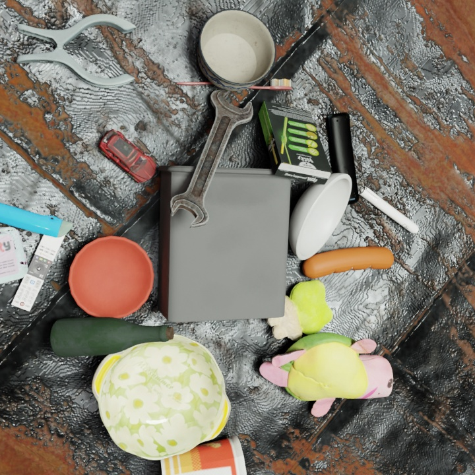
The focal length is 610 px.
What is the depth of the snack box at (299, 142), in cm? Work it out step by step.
Opposite edges: (264, 102), (324, 183)
True size ≈ 15.1 cm
Size in the image = √((324 − 264)² + (183 − 102)²) = 101 px
Distance = focal length × true size / size in the image = 610 × 15.1 / 101 = 91.2 cm
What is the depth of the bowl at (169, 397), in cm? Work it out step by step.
Opposite edges: (100, 417), (223, 379)
True size ≈ 19.6 cm
Size in the image = √((223 − 100)² + (417 − 379)²) = 129 px
Distance = focal length × true size / size in the image = 610 × 19.6 / 129 = 92.7 cm
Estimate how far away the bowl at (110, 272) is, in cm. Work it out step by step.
Opposite edges: (67, 278), (154, 278)
True size ≈ 12.7 cm
Size in the image = 154 − 67 = 87 px
Distance = focal length × true size / size in the image = 610 × 12.7 / 87 = 89.0 cm
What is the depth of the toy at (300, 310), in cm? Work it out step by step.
Opposite edges: (267, 321), (326, 301)
True size ≈ 10.2 cm
Size in the image = √((326 − 267)² + (321 − 301)²) = 62 px
Distance = focal length × true size / size in the image = 610 × 10.2 / 62 = 100.4 cm
